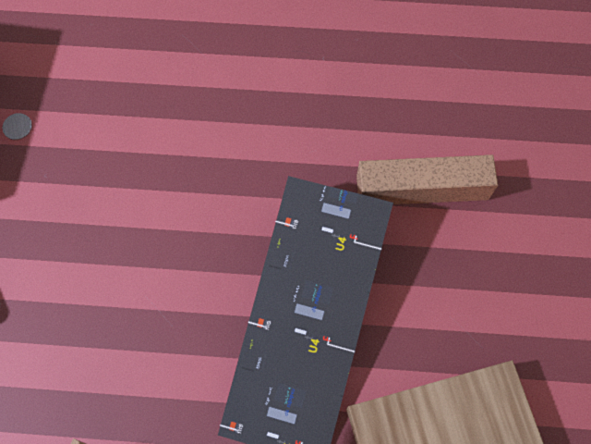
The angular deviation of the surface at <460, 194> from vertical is 0 degrees.
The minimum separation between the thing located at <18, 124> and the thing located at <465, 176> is 25 centimeters.
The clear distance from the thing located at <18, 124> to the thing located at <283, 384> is 20 centimeters.
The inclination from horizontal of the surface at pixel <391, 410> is 0 degrees.
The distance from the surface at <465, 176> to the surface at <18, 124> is 33 centimeters.
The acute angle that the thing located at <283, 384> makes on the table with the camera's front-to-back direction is 17 degrees.
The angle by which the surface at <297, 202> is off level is 14 degrees.
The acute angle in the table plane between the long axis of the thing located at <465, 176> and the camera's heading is 89 degrees.
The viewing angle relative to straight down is 20 degrees.
